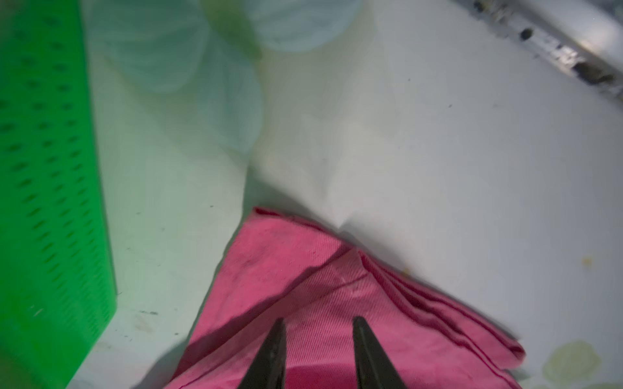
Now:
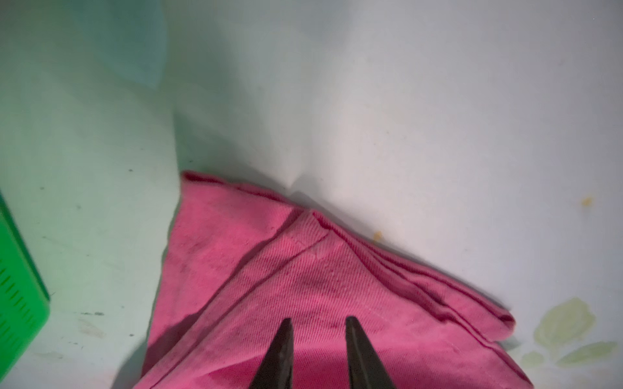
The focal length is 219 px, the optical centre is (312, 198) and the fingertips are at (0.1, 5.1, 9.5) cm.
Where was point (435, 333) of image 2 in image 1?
[452, 356]
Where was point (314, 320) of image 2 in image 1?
[347, 343]
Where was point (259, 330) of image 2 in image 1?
[296, 348]
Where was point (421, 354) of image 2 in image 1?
[437, 377]
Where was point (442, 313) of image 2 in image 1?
[459, 340]
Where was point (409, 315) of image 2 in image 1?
[431, 340]
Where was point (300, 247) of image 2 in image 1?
[343, 280]
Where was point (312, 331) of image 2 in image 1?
[344, 351]
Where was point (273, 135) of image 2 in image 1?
[329, 189]
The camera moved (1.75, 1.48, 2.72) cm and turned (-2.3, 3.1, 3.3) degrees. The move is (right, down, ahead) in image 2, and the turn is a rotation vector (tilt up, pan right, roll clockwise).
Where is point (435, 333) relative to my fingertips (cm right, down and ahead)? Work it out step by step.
Same point in image 1: (452, 356)
Lens distortion: small
With the camera's turn undone = (452, 356) rotated by (2.3, -3.1, -3.3) degrees = (440, 331)
Shift in x = 440 - 435 = 5 px, too small to triangulate
Depth by eye ≈ 14.0 cm
Right of the camera ≈ 7.9 cm
Down from the camera ≈ 8.0 cm
Offset = (right, down, depth) - fingertips = (7.9, 8.0, 14.0) - (0.1, 5.1, 9.5) = (7.8, 2.9, 4.5) cm
Between the fingers? no
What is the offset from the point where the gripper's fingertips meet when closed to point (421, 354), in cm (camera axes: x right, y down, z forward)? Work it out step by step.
Same point in image 1: (437, 377)
Lens distortion: small
With the camera's turn undone = (437, 377) rotated by (2.3, -3.1, -3.3) degrees = (427, 351)
Shift in x = 427 - 421 = 6 px, too small to triangulate
Depth by eye ≈ 15.9 cm
Right of the camera ≈ 7.9 cm
Down from the camera ≈ 10.6 cm
Offset = (right, down, depth) - fingertips = (7.9, 10.6, 15.9) - (0.1, 5.1, 9.5) = (7.8, 5.5, 6.4) cm
Between the fingers? no
